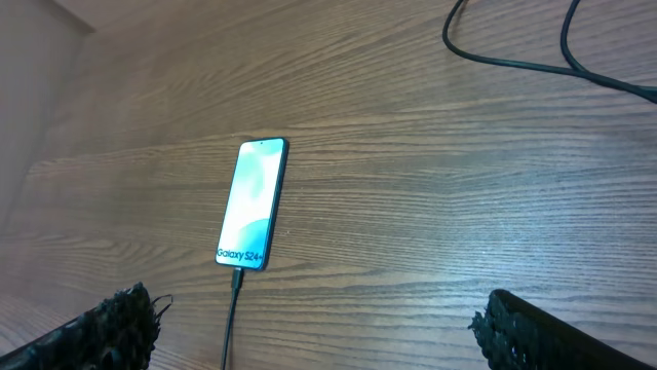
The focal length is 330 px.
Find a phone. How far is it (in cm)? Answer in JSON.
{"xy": [252, 207], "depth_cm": 39.5}
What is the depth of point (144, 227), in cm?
49.9
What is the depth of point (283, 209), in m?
0.381
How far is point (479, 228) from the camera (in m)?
0.275
